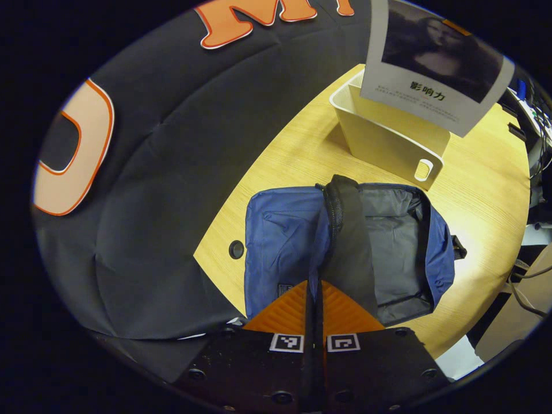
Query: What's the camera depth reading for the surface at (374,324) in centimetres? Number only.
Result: 6.9
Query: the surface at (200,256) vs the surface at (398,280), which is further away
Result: surface at (200,256)
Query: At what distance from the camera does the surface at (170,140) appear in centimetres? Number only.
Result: 29.6
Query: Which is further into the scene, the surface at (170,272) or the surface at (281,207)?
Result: surface at (170,272)
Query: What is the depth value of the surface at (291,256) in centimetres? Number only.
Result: 31.5
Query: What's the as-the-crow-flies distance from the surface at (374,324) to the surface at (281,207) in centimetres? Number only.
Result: 28.5
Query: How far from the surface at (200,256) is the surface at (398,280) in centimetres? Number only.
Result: 54.0
